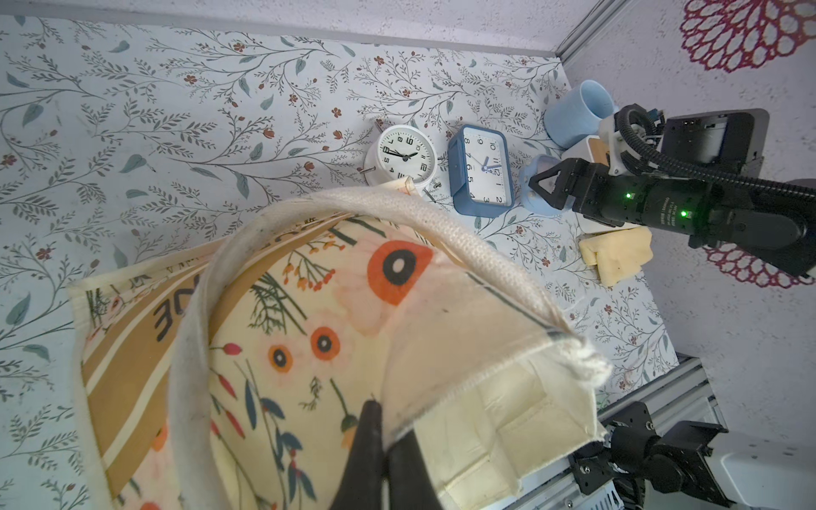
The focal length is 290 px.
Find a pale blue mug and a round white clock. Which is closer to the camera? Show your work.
Pale blue mug: pixel (573, 117), depth ≈ 56.0 cm
Round white clock: pixel (400, 156), depth ≈ 42.4 cm
Compare the depths: 42.4 < 56.0
Answer: round white clock
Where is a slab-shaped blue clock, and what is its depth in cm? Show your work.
Pixel: (477, 147)
Opposite edges: (474, 125), (485, 216)
Apparent size = sqrt((485 - 474)^2 + (216 - 125)^2) = 92 px
True size ≈ 15.1 cm
Distance from the camera = focal length * true size / apparent size = 290 * 15.1 / 92 = 47.6 cm
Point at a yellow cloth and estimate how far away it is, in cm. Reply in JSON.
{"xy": [619, 252], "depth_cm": 56.6}
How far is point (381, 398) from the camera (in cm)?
8.9
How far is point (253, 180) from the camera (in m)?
0.396
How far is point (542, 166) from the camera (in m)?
0.496
